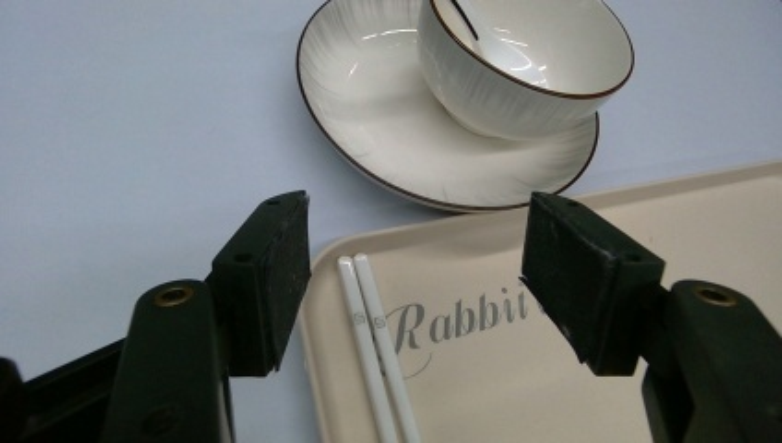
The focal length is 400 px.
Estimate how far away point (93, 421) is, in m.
0.062
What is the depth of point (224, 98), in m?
0.233
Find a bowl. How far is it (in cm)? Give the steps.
Location: (522, 100)
Edges: (423, 70), (631, 70)
Apparent span = 631 - 423 = 208 px
Real span ≈ 10.5 cm
Depth = focal length × real span / apparent span = 400 × 10.5 / 208 = 20.2 cm
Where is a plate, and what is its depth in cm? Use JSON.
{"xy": [463, 170], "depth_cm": 23.4}
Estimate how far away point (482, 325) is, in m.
0.197
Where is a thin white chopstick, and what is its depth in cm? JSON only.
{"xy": [367, 285], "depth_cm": 19.1}
